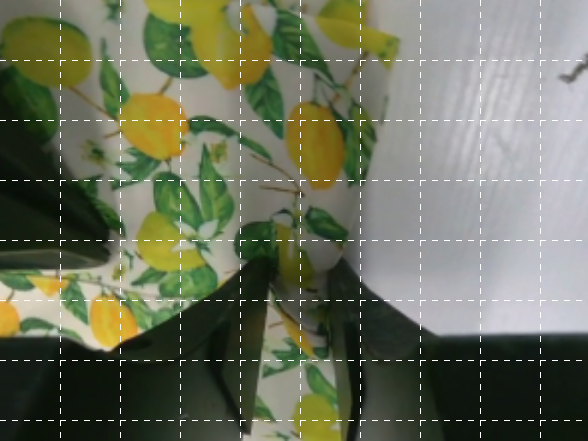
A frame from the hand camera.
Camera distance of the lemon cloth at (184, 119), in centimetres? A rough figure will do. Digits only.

12

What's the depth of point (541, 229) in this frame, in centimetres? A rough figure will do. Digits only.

12

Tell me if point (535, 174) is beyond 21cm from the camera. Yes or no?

no

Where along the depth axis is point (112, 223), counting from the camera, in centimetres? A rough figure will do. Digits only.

14

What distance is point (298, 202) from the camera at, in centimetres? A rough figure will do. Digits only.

12

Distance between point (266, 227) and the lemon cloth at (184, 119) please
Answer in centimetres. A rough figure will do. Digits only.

4

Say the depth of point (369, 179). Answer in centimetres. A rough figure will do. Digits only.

12

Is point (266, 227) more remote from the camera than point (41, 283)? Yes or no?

no

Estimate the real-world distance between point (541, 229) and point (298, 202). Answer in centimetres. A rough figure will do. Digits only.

8

